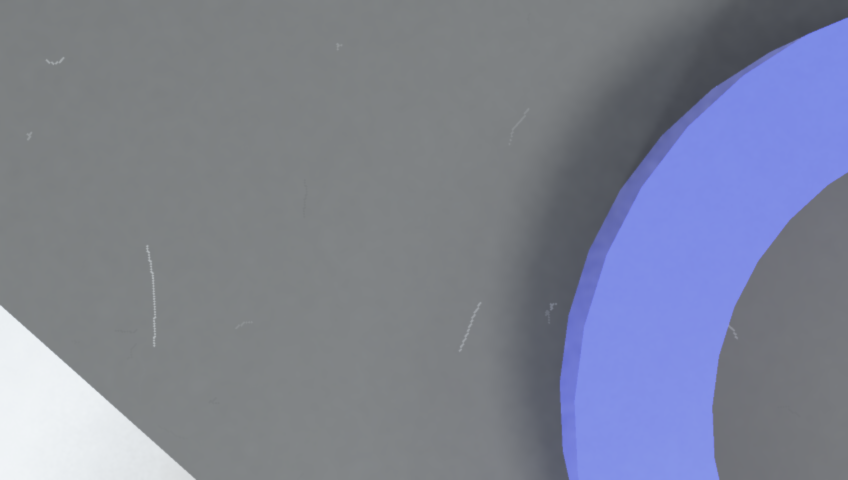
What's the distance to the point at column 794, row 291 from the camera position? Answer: 24.6 centimeters.
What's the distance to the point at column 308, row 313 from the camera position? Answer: 24.6 centimeters.
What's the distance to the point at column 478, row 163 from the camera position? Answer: 24.6 centimeters.
